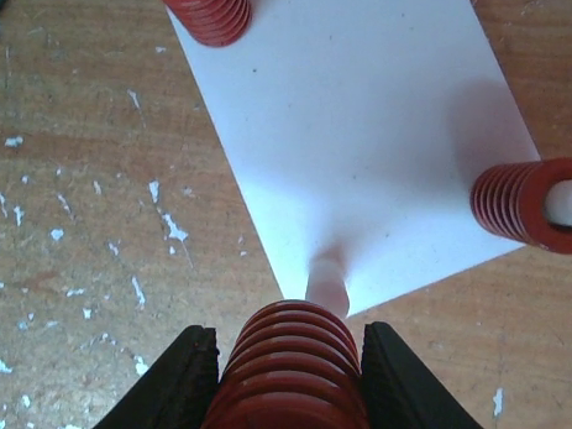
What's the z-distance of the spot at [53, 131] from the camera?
8.8 inches
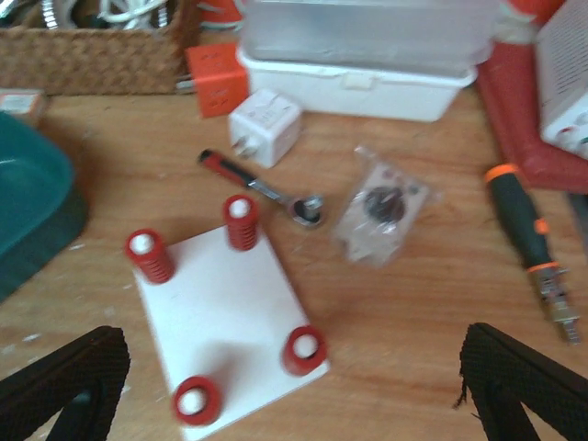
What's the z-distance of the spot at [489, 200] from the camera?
15.9 inches
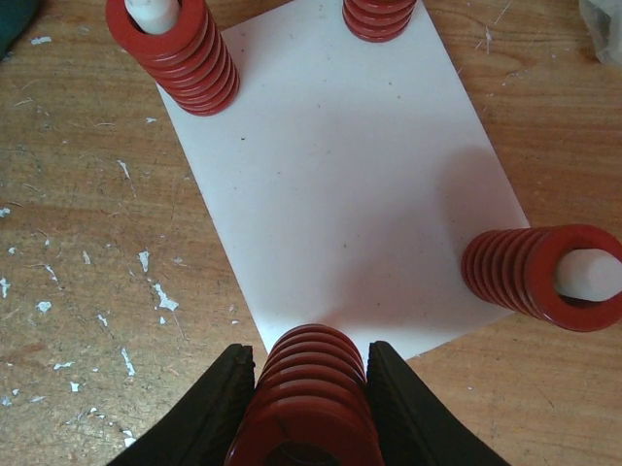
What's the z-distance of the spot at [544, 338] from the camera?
6.5 inches
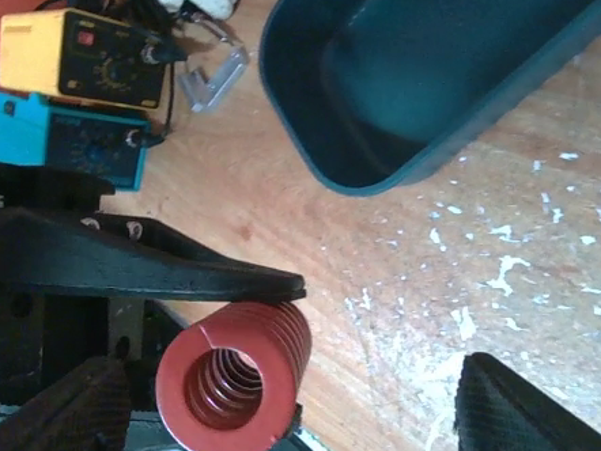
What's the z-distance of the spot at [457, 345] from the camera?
13.9 inches
